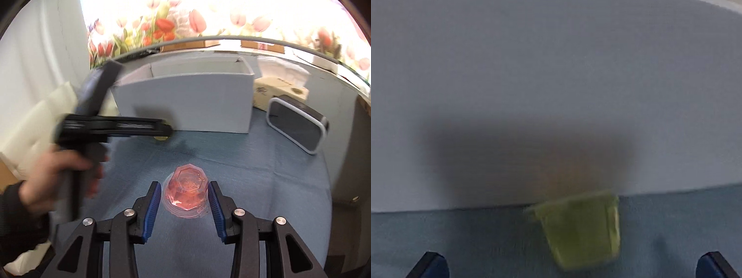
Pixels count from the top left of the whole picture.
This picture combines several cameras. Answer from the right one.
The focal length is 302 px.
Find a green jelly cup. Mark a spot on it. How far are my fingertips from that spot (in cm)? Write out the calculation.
Where the fingertips would meet: at (574, 245), depth ~ 13.1 cm
Green jelly cup: at (582, 235), depth ~ 13.9 cm
Ahead = object depth - fingertip depth = 13.9 - 13.1 = 0.8 cm
Right of the fingertips ~ 0.4 cm
Down from the fingertips ~ -0.3 cm
Total distance = sqrt(ahead**2 + right**2 + down**2) = sqrt(0.8**2 + 0.4**2 + (-0.3)**2) = 0.9 cm
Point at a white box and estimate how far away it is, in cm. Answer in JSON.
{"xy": [560, 73], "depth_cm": 8.1}
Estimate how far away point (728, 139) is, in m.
0.130
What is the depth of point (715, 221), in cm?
17.1
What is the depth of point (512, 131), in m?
0.097
